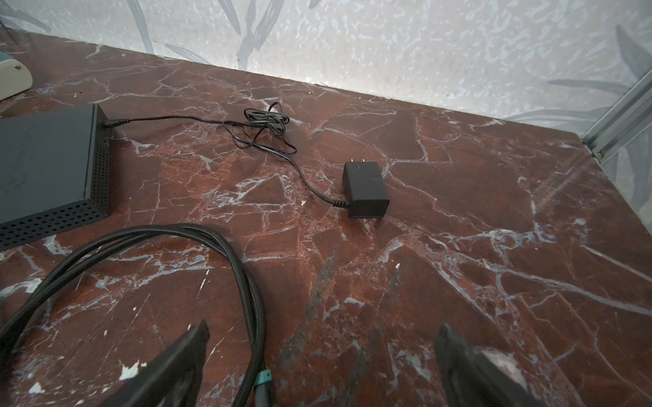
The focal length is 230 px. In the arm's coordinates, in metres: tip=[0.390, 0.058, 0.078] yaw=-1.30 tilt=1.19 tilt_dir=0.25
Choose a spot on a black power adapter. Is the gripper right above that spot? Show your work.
Black power adapter: at (365, 192)
Spot straight below the gripper: (310, 367)
Error right in the image ≈ 0.048 m
Error up in the image ≈ 0.121 m
Image right, in the arm's axes = (cos(yaw), sin(yaw)) = (cos(-1.30), sin(-1.30)) = (0.267, -0.964)
Image up, in the arm's axes = (-sin(yaw), cos(yaw)) = (0.964, 0.267)
Move = error right × image right + error up × image up = 0.048 × (0.267, -0.964) + 0.121 × (0.964, 0.267) = (0.129, -0.014) m
New position = tip + move = (0.390, 0.058) + (0.129, -0.014) = (0.519, 0.044) m
Length of the move = √(0.129² + (-0.014)²) = 0.130 m
Lined up (within 0.02 m)? 0.130 ≥ 0.02, so no
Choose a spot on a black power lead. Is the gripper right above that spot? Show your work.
Black power lead: at (114, 242)
Spot straight below the gripper: (310, 367)
Error right in the image ≈ -0.164 m
Error up in the image ≈ 0.083 m
Image right, in the arm's axes = (cos(yaw), sin(yaw)) = (cos(-1.30), sin(-1.30)) = (0.267, -0.964)
Image up, in the arm's axes = (-sin(yaw), cos(yaw)) = (0.964, 0.267)
Move = error right × image right + error up × image up = -0.164 × (0.267, -0.964) + 0.083 × (0.964, 0.267) = (0.036, 0.180) m
New position = tip + move = (0.390, 0.058) + (0.036, 0.180) = (0.426, 0.238) m
Length of the move = √(0.036² + 0.180²) = 0.184 m
Lined up (within 0.02 m)? 0.184 ≥ 0.02, so no
